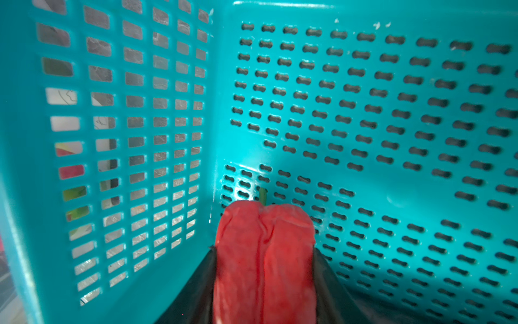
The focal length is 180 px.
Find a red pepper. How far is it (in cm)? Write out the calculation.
Pixel: (265, 238)
Opposite edges: (217, 262), (312, 262)
Span in the image = 312 − 217 = 95 px
Real span ≈ 4.4 cm
Distance from the camera = focal length × real span ÷ span in the image = 180 × 4.4 ÷ 95 = 8.3 cm
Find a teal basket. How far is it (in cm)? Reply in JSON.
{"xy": [170, 106], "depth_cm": 11.5}
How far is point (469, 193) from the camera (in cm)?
10.8
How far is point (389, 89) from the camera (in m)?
0.108
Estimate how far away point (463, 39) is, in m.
0.094
